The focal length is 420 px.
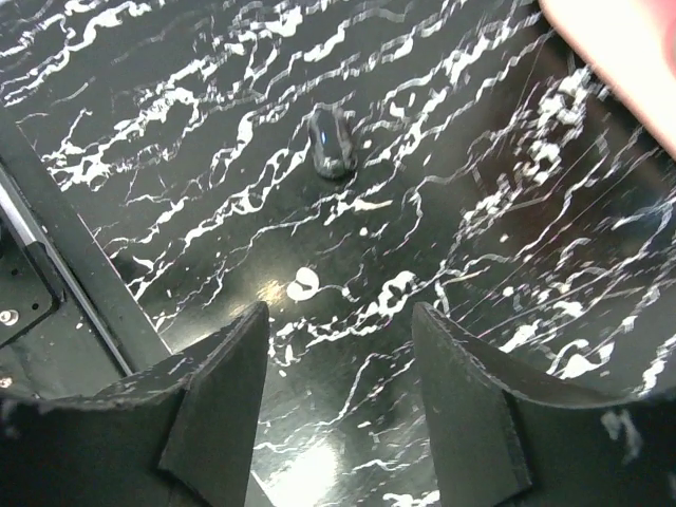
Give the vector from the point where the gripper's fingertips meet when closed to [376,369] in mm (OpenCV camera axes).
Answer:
(30, 72, 192)

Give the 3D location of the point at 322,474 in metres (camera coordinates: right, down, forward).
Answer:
(-0.015, 0.169, 0.320)

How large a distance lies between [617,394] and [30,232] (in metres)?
0.534

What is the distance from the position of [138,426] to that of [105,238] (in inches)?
14.97

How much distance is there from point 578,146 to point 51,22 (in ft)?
1.894

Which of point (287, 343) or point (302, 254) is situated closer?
point (287, 343)

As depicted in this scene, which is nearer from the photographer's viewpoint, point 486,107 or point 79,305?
point 79,305

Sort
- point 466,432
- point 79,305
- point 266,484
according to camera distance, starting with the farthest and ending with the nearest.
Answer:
point 79,305
point 266,484
point 466,432

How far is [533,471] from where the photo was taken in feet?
0.193

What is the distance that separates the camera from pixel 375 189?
388 millimetres

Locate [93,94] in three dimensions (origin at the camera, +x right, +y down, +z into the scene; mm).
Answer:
(-260, -171, 428)

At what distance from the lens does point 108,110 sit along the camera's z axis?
42.2 cm

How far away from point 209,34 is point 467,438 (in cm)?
48.9

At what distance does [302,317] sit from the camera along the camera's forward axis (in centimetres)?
35.5

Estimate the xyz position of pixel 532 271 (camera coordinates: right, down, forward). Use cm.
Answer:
(16.7, 1.2, 36.1)

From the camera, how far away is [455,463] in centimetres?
9.4

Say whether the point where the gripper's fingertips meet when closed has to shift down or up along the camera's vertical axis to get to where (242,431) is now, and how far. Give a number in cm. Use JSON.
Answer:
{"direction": "down", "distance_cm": 2.7}

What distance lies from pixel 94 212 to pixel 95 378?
0.154 m

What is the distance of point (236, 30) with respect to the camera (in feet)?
1.468

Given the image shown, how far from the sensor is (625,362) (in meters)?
0.337

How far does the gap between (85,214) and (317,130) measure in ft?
0.769

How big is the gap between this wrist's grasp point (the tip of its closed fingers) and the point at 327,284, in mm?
214

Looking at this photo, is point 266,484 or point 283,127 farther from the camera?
point 283,127

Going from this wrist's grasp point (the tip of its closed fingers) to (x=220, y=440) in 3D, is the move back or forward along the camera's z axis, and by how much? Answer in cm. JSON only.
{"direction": "back", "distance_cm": 5.8}

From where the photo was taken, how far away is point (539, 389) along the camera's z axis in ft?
0.238

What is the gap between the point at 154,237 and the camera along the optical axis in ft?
1.248

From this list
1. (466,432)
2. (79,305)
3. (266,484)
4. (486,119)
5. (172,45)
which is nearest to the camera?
(466,432)
